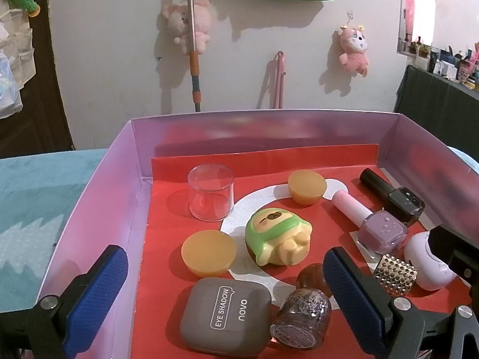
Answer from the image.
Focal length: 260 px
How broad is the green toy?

about 1.8 in

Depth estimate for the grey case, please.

about 4.7 in

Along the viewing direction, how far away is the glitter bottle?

about 4.4 in

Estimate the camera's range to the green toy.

about 6.2 in

